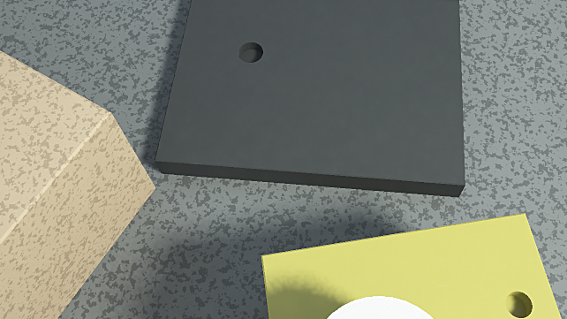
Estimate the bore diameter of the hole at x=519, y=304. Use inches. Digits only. 0.3
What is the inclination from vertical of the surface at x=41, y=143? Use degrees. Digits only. 90
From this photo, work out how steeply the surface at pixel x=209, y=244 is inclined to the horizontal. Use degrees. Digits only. 0
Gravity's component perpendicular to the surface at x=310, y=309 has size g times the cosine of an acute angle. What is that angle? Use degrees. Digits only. 0
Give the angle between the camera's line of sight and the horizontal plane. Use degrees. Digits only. 65
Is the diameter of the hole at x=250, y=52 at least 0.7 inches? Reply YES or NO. NO
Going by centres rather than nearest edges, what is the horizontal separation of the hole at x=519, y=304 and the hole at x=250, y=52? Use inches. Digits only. 6.4
